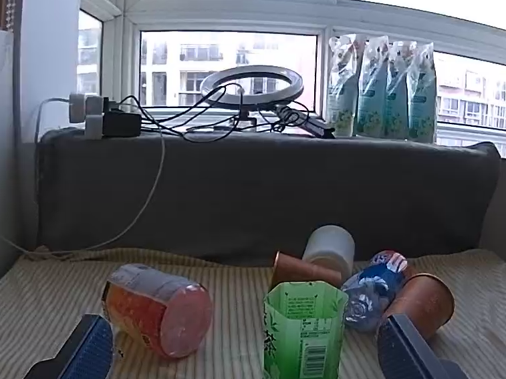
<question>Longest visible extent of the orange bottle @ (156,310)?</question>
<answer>11.9 centimetres</answer>
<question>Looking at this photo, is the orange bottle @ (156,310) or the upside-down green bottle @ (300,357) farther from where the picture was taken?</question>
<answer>the orange bottle</answer>
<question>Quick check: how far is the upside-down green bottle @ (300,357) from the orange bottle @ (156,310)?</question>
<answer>15.6 centimetres</answer>
